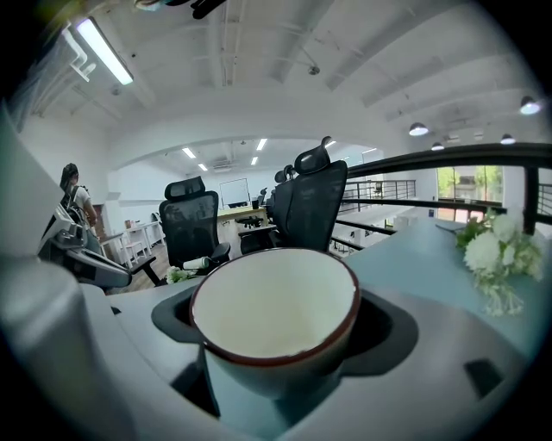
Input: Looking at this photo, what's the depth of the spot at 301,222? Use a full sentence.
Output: Relative to the camera, the spot at 301,222 sits at a depth of 0.810 m.
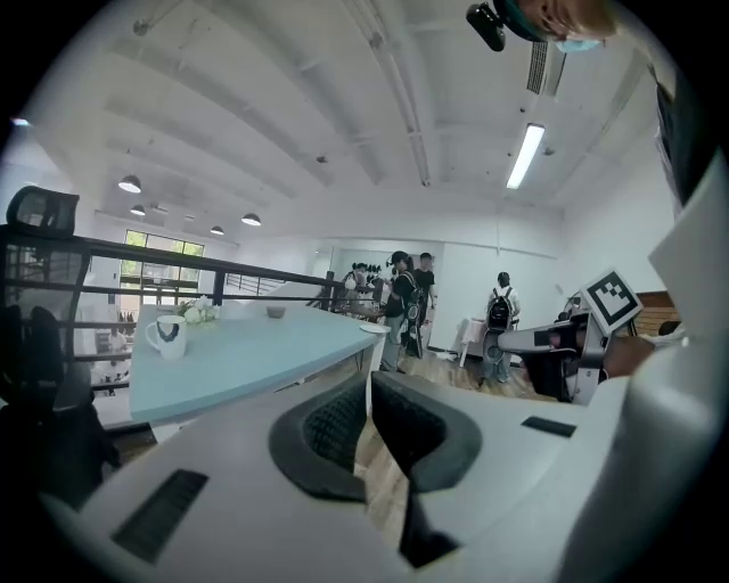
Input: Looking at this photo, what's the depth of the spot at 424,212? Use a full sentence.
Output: Relative to the camera, the spot at 424,212 sits at a depth of 3.268 m.
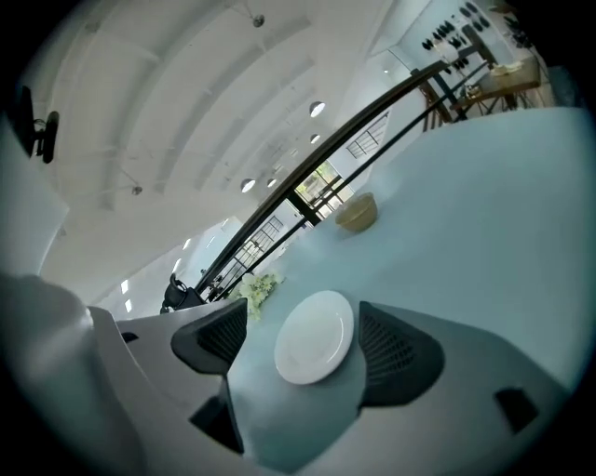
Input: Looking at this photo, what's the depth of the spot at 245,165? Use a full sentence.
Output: Relative to the camera, the spot at 245,165 sits at a depth of 4.808 m.
